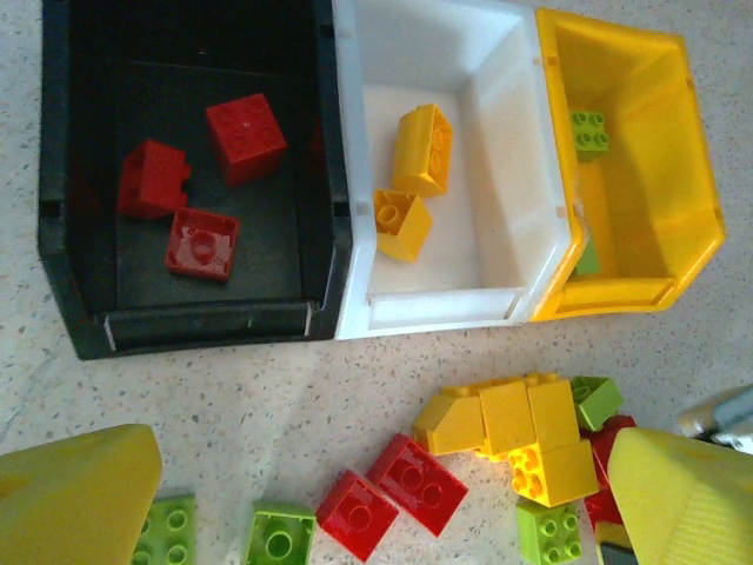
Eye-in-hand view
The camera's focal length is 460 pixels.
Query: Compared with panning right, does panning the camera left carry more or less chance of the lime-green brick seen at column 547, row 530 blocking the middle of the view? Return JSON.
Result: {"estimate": "less"}
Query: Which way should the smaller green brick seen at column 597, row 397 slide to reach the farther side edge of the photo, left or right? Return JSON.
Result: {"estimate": "left"}
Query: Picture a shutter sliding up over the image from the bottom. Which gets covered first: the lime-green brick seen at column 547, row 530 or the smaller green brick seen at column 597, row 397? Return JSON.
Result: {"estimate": "the lime-green brick"}
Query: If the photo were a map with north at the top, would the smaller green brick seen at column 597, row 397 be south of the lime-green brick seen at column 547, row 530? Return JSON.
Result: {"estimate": "no"}
